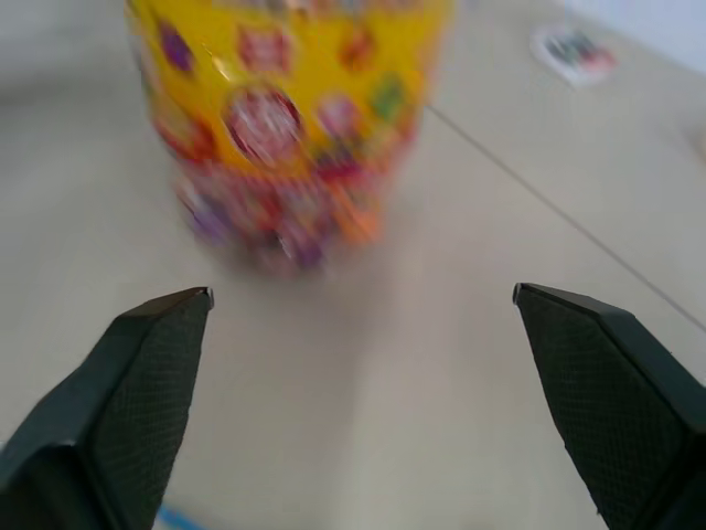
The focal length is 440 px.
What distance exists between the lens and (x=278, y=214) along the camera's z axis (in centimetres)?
19.9

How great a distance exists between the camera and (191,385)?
0.091 meters

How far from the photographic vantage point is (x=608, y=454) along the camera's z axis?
0.225ft

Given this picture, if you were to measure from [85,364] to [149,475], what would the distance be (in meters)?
0.021

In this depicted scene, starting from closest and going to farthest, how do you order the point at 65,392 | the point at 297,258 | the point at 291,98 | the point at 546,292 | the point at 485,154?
the point at 65,392 → the point at 546,292 → the point at 291,98 → the point at 297,258 → the point at 485,154

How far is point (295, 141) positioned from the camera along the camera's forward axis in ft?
0.535

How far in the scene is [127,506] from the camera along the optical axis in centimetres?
6.2

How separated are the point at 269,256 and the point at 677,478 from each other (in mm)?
186

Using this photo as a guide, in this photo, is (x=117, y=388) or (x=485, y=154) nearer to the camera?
(x=117, y=388)

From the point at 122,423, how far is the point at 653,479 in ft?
0.248

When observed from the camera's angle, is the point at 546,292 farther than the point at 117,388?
Yes

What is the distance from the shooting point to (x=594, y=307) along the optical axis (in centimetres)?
7.9

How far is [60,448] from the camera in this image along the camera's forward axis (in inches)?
2.14

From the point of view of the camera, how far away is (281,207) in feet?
0.636

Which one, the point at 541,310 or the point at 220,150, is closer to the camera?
the point at 541,310

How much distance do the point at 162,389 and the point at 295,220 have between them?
135mm

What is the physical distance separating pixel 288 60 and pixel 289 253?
0.100 metres

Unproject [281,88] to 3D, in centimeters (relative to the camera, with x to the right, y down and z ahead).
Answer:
(-2.2, -5.9, 14.6)

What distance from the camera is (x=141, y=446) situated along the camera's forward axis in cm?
6.7

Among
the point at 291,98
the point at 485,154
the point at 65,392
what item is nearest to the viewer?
the point at 65,392

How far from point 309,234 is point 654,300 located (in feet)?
0.788

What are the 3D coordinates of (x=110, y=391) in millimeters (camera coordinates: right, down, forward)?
(-33, 18, 60)

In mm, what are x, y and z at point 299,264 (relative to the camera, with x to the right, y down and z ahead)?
(-24, 0, 226)
